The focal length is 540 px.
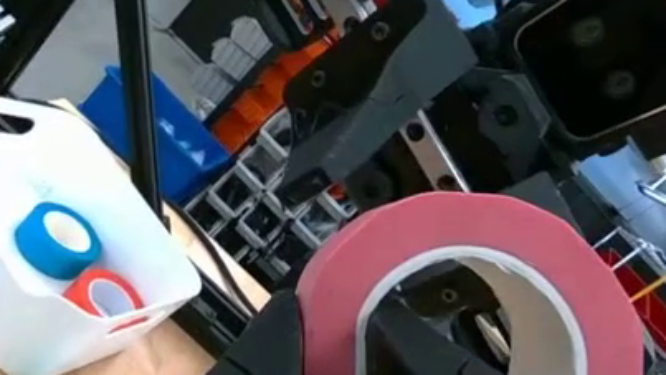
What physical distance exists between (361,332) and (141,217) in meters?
0.346

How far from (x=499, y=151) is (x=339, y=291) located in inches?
4.40

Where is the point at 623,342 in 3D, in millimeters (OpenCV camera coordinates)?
(53, 29, 102)

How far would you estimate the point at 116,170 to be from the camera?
416 mm

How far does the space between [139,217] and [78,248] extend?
5.2cm

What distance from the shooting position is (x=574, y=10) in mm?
178

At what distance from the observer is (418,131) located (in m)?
0.181

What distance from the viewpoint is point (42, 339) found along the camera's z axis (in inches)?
11.75

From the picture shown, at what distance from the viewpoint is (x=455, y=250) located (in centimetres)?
9.8

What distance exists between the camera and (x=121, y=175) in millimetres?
415

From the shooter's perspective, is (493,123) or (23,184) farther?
(23,184)

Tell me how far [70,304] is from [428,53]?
9.49 inches

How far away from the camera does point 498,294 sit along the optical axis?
11.7 cm

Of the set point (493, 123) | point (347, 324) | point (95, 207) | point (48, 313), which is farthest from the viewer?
point (95, 207)

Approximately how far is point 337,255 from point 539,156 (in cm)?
11.6

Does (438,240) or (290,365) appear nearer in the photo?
(290,365)

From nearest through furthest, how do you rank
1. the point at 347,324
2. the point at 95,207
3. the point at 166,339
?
the point at 347,324, the point at 95,207, the point at 166,339

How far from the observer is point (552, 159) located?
0.188 metres

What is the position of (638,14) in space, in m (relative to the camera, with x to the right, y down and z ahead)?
(0.091, -0.052, 0.173)

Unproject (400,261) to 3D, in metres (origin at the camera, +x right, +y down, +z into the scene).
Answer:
(0.012, 0.013, 0.095)

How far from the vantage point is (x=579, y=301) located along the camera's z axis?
0.101 metres

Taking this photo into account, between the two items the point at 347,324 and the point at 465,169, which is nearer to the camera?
the point at 347,324

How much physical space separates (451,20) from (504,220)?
0.092 metres
